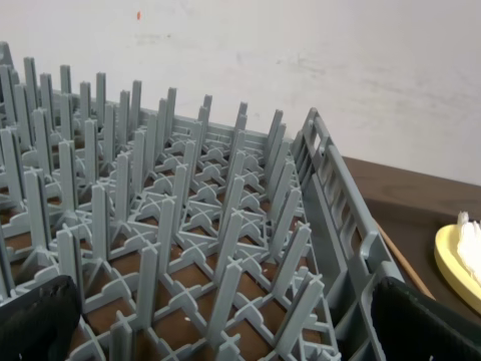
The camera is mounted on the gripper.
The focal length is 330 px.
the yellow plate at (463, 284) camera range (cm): 34.3
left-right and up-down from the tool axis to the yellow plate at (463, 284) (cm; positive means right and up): +25.8, -17.7
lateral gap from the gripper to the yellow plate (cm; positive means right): +25.8
